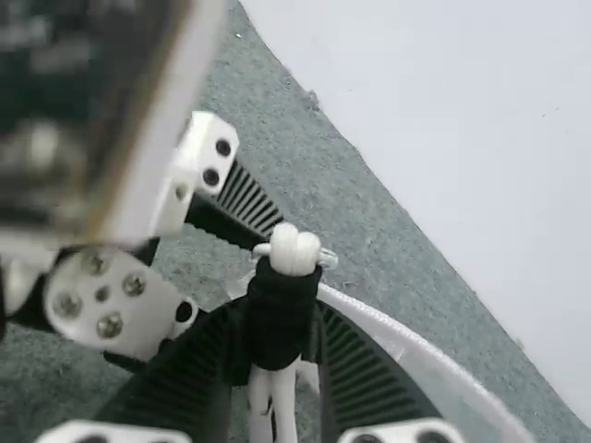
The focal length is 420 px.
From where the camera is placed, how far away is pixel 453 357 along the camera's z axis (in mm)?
374

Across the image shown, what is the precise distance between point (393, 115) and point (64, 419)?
428 mm

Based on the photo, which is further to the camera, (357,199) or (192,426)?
(357,199)

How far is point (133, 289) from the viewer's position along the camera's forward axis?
11.1cm

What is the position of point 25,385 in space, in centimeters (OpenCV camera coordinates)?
(-13.8, 8.1, 20.5)

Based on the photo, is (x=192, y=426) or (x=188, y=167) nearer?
(x=192, y=426)

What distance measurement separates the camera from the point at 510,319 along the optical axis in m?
0.468

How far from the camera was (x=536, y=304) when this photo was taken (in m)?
0.449

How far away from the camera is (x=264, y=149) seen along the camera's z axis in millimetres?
411

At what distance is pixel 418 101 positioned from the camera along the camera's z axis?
471 mm

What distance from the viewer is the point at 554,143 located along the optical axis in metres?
0.402

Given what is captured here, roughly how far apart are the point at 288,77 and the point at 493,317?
370mm

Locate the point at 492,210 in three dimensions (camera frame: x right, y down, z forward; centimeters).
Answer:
(20.4, -1.2, 45.3)

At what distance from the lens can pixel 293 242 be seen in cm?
10.9

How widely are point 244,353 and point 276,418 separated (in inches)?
0.99

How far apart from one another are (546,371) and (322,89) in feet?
1.383

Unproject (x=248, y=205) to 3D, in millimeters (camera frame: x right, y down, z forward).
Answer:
(-21, -6, 156)

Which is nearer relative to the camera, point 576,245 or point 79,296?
point 79,296

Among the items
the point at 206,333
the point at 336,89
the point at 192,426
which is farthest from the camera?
the point at 336,89

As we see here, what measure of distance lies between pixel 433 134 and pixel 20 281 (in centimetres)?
44.6

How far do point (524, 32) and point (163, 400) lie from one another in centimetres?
43.9

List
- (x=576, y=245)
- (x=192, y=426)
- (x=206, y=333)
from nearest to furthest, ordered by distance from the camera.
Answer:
(x=192, y=426) → (x=206, y=333) → (x=576, y=245)

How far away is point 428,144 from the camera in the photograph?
47.8cm
